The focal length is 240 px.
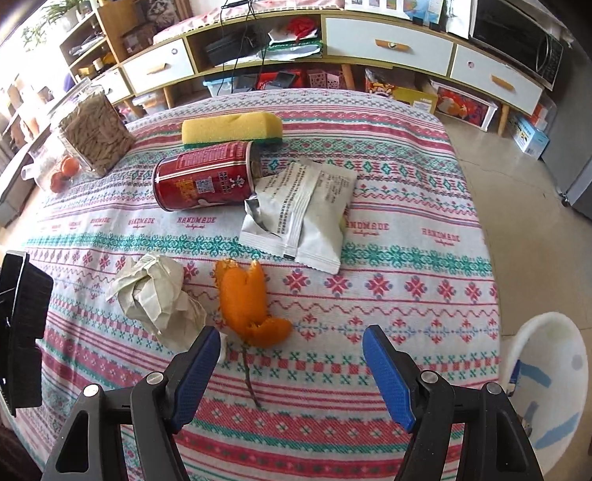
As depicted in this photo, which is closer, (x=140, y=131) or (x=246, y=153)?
(x=246, y=153)

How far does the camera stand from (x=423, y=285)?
0.506 feet

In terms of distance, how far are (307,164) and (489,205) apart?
702mm

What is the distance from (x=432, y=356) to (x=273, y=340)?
10.5cm

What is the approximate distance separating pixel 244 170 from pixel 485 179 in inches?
33.40

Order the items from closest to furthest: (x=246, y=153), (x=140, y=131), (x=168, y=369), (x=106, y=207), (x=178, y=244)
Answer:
1. (x=168, y=369)
2. (x=246, y=153)
3. (x=178, y=244)
4. (x=106, y=207)
5. (x=140, y=131)

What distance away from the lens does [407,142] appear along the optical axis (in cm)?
23.6

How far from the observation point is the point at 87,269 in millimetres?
182

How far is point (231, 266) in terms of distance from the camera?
6.27 inches

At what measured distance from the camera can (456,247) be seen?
0.172 metres

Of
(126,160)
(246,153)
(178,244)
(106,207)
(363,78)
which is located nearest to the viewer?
(246,153)

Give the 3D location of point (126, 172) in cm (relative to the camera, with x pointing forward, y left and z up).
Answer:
(25.0, 21.8, 9.5)

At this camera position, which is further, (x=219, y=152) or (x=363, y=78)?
(x=363, y=78)

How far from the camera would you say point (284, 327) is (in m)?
0.138

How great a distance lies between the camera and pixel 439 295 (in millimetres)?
151

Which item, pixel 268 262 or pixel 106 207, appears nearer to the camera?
pixel 268 262

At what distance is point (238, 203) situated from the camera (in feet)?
0.675

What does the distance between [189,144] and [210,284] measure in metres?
0.137

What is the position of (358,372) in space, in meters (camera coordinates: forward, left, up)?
(0.129, -0.039, -0.080)

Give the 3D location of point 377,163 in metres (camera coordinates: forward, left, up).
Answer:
(0.217, -0.078, 0.075)

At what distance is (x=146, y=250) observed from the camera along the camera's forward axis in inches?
7.46

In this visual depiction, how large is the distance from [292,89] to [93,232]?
327mm

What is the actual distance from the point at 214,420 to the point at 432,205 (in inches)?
9.48
